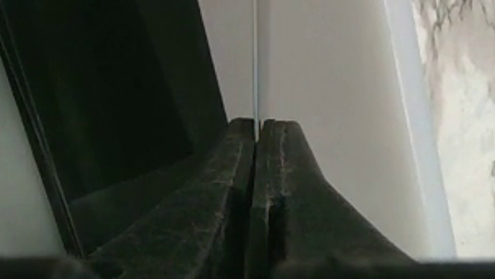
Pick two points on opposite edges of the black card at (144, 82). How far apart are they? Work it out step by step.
Actual span ≈ 5.5 cm
Edges: (23, 122), (212, 61)
Span in pixels = √((212 − 23)² + (122 − 61)²) = 199 px
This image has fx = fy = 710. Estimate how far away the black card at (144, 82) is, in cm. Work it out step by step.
Depth = focal length × actual span ÷ span in pixels = 710 × 5.5 ÷ 199 = 19.6 cm
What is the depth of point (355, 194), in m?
0.180
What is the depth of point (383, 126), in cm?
16.6
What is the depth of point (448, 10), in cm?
29.6
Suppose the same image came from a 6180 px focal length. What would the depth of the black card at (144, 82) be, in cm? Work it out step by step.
Depth = focal length × actual span ÷ span in pixels = 6180 × 5.5 ÷ 199 = 170.8 cm
